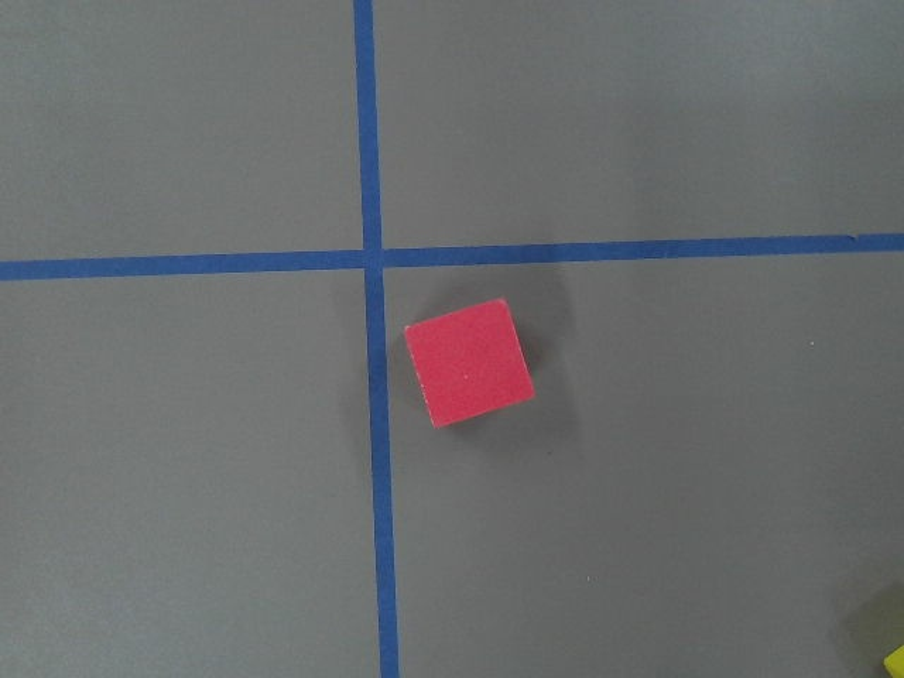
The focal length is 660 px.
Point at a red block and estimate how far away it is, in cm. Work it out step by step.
Location: (466, 352)
Endpoints: (419, 378), (520, 346)
Size in pixels = sqrt((520 - 419)**2 + (378 - 346)**2) = 106 px
Real size ~ 4.9 cm
Depth = focal length * real size / size in pixels = 660 * 4.9 / 106 = 30.5 cm
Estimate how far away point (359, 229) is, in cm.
34.6
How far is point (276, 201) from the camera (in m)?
0.343
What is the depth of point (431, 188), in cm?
34.7
